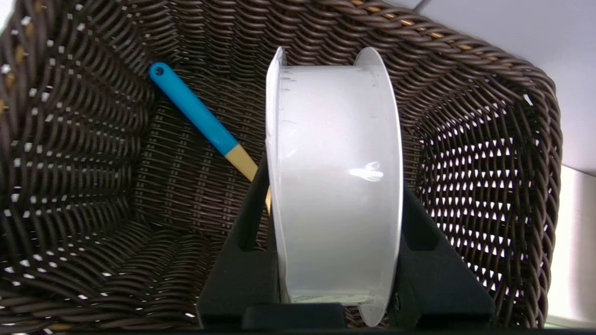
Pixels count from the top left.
distance camera to the tape roll located at (333, 186)	7.8 cm.
range to point (521, 96)	20.4 cm.
point (225, 161) camera depth	24.1 cm.
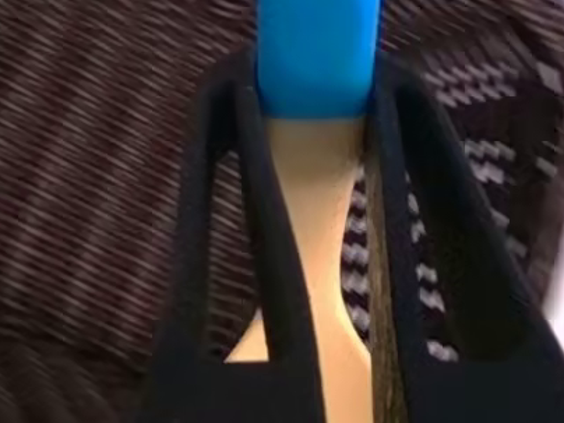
distance camera to point (81, 205)	30.2 cm.
range to point (162, 7)	31.8 cm.
point (97, 168) camera depth	30.6 cm.
